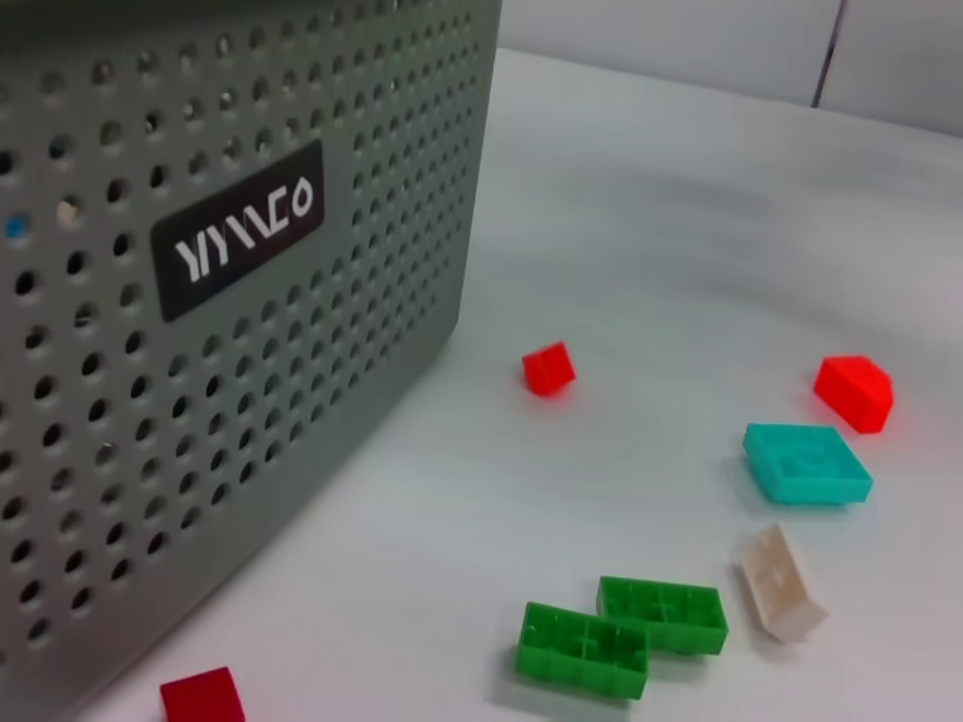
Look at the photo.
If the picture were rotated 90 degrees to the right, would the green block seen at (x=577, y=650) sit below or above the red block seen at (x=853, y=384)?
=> above
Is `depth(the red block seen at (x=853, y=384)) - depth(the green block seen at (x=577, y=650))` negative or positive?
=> positive
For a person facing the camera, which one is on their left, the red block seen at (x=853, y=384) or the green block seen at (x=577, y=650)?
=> the red block
